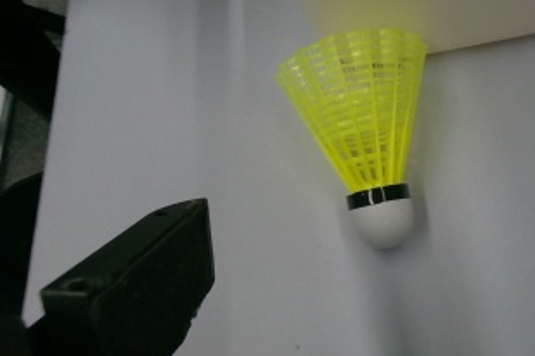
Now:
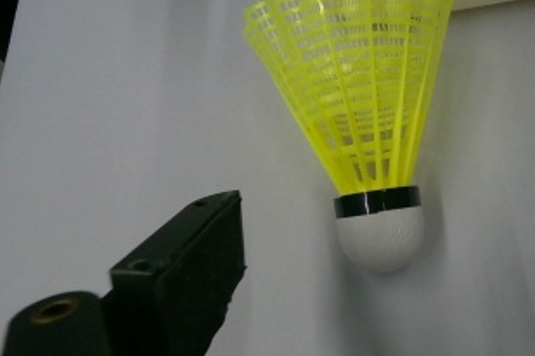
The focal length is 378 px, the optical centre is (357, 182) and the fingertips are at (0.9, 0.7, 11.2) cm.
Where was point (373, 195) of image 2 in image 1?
[375, 191]
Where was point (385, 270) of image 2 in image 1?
[385, 247]
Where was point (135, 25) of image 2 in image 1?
[171, 66]
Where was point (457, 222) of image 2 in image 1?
[437, 209]
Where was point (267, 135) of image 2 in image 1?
[286, 151]
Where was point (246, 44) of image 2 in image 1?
[277, 86]
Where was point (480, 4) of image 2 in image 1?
[447, 49]
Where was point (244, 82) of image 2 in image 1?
[265, 111]
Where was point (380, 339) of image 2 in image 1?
[387, 299]
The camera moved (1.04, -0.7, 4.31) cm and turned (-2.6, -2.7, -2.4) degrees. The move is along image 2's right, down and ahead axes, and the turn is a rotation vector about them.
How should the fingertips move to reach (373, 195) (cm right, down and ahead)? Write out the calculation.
In image 1: (375, 191)
Lens distortion: small
Corrected for the turn = (375, 191) rotated by (2.6, 2.7, 2.4) degrees = (393, 175)
Parallax in x = 393 − 373 = 20 px
Pixels from centre = 393 − 357 = 36 px
Depth = (focal length × move right − pixels from centre × move ahead) / parallax = (378 × 1.04 − 36 × 4.31) / 20 = (393.12 − 155.16) / 20 = 237.96 / 20 = 11.9 cm
Right of the camera = (x − centre x) × depth / focal length = (373 − 357) × 11.9 / 378 = 0.5 cm
Down from the camera = (y − centre y) × depth / focal length = (195 − 182) × 11.9 / 378 = 0.4 cm
Offset = (right, down, depth) − fingertips = (0.5, 0.4, 11.9) − (0.9, 0.7, 11.2) = (-0.4, -0.3, 0.7) cm
Between the fingers? maybe
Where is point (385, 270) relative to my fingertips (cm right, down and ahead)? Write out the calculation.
In image 1: (385, 247)
Lens distortion: small
Corrected for the turn = (385, 247) rotated by (2.6, 2.7, 2.4) degrees = (400, 231)
Parallax in y = 231 − 270 = -39 px
Pixels from centre = 231 − 182 = 49 px
Depth = (focal length × move down − pixels from centre × move ahead) / parallax = (378 × (-0.7) − 49 × 4.31) / (-39) = (-264.6 − 211.19) / (-39) = -475.79 / (-39) = 12.2 cm
Right of the camera = (x − centre x) × depth / focal length = (385 − 357) × 12.2 / 378 = 0.9 cm
Down from the camera = (y − centre y) × depth / focal length = (270 − 182) × 12.2 / 378 = 2.8 cm
Offset = (right, down, depth) − fingertips = (0.9, 2.8, 12.2) − (0.9, 0.7, 11.2) = (0.0, 2.1, 1.0) cm
Between the fingers? no
